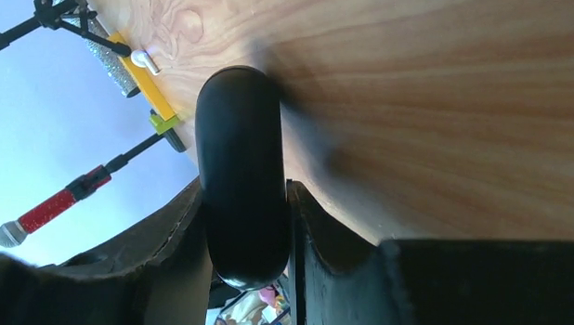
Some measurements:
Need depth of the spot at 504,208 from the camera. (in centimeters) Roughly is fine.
7

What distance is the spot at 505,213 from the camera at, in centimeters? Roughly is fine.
7

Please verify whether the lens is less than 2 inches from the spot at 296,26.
no

